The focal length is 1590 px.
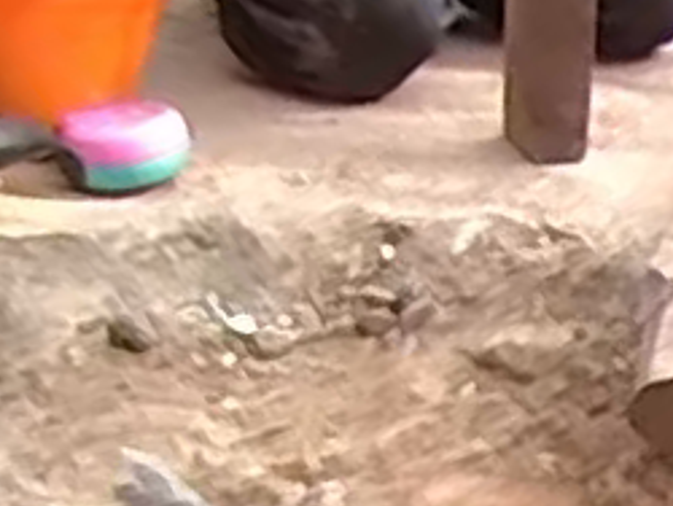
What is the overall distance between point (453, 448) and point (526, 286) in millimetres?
138

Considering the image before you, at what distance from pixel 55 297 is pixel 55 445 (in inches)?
4.41

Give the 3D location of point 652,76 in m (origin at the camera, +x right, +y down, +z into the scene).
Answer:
(0.260, -0.145, 1.300)

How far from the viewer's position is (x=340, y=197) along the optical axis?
1048mm

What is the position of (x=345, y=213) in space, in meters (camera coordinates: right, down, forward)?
(0.006, -0.025, 1.027)

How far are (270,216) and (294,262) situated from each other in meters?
0.040

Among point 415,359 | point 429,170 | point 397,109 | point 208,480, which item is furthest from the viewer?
point 397,109

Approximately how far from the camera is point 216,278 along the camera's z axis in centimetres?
100.8

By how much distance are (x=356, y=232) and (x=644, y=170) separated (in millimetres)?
229

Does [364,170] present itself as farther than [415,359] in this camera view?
Yes

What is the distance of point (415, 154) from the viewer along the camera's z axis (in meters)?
1.140

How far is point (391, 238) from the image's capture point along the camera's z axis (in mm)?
1020

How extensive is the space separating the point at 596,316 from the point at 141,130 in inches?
12.41

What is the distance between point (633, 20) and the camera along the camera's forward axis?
1.295m

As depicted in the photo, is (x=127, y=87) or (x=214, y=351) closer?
(x=214, y=351)

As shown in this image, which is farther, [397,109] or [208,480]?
[397,109]

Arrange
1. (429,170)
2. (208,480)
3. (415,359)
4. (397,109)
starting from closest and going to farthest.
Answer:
(208,480)
(415,359)
(429,170)
(397,109)

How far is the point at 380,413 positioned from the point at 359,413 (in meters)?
0.013

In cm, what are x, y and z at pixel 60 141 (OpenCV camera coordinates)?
(-17.7, -7.2, 105.1)

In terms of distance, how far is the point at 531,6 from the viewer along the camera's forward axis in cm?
107.6

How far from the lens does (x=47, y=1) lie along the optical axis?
1096mm

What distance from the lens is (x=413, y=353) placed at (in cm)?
97.0

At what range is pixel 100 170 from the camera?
3.405 ft
